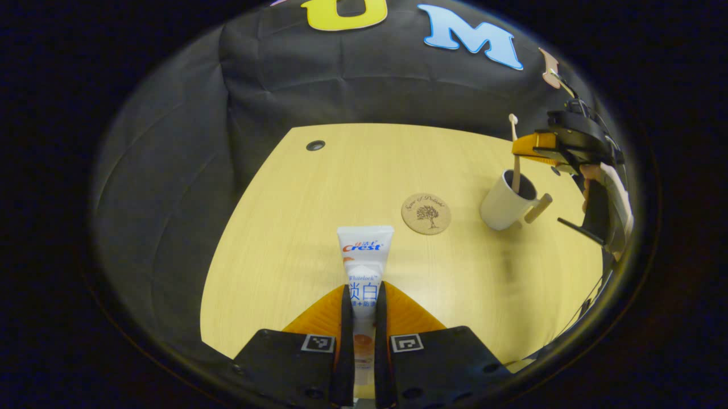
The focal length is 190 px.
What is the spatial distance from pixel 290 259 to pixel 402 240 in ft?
0.687

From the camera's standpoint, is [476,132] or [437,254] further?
[476,132]

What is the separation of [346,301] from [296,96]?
2.798 feet

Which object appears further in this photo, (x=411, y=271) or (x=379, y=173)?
(x=379, y=173)

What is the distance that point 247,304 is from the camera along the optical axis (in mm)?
240

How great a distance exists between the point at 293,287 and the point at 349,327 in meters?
0.243

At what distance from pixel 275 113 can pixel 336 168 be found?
1.928ft

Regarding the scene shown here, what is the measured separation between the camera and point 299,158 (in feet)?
1.576

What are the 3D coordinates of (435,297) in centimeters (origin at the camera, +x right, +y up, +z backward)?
(11.8, -17.2, -25.4)

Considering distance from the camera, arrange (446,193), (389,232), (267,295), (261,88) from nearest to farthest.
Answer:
(389,232) < (267,295) < (446,193) < (261,88)

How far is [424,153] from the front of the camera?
0.481 m

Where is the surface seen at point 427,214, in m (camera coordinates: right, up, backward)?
(0.127, -0.017, -0.356)

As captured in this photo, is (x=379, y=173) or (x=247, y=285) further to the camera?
(x=379, y=173)

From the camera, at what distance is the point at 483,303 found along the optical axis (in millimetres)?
233

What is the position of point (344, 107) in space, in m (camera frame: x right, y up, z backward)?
(-0.087, 0.479, -0.661)

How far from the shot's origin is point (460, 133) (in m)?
0.562

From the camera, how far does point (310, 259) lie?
0.303 metres

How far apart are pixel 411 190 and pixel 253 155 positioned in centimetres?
100.4

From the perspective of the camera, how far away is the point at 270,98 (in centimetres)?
61.2

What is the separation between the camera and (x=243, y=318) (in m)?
0.219

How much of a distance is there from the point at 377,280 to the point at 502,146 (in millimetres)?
734

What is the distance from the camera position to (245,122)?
71.9 cm

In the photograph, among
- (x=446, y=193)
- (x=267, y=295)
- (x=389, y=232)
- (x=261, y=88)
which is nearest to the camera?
(x=389, y=232)
